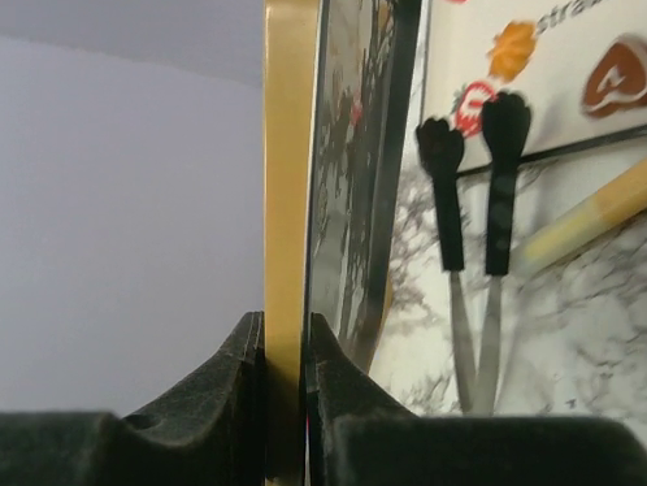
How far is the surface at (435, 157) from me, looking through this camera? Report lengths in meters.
Its depth is about 0.408 m.
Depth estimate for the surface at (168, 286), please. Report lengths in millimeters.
Its depth is about 775 mm.
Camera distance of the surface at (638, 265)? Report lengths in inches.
Around 11.3 in.
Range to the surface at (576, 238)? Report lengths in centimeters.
About 30.9 cm.
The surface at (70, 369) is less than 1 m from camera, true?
yes
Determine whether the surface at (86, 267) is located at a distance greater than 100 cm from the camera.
no
